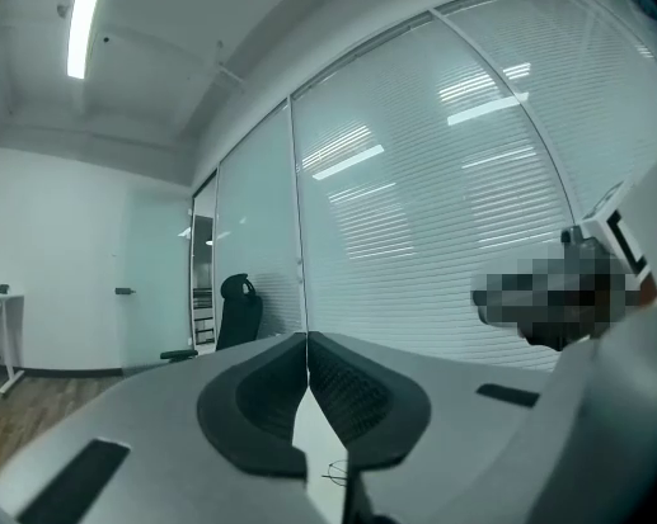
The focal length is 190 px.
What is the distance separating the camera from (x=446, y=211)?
62.3cm

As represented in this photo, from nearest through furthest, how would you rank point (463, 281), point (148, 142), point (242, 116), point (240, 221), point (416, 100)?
1. point (463, 281)
2. point (416, 100)
3. point (240, 221)
4. point (242, 116)
5. point (148, 142)

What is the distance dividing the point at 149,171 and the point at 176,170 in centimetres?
40.3

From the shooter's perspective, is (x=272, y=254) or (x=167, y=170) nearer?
(x=272, y=254)

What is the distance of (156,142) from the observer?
1.852m

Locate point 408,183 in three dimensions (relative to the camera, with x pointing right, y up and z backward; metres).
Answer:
(0.322, 0.306, -0.701)

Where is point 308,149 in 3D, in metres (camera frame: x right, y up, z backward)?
(-0.110, 0.664, -1.010)

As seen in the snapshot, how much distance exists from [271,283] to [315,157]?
78.8cm

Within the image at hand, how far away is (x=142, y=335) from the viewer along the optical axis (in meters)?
1.614

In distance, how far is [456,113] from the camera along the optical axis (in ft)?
1.872

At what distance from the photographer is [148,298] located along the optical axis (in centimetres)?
173.1

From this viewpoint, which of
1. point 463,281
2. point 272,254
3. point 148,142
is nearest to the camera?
point 463,281

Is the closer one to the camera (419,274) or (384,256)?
(419,274)

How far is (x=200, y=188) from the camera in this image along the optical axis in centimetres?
214.7

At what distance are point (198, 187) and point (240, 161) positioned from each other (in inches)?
45.94

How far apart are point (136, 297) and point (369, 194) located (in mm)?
2652

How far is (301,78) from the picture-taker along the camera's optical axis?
1.042 metres

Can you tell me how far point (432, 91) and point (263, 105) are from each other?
1.383 metres

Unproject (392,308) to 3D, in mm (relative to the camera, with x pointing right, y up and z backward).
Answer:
(245, -182, -726)

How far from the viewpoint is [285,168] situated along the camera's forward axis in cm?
110.6

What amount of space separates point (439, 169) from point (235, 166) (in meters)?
1.632

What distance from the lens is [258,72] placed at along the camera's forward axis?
4.690 ft

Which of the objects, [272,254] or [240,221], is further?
[240,221]
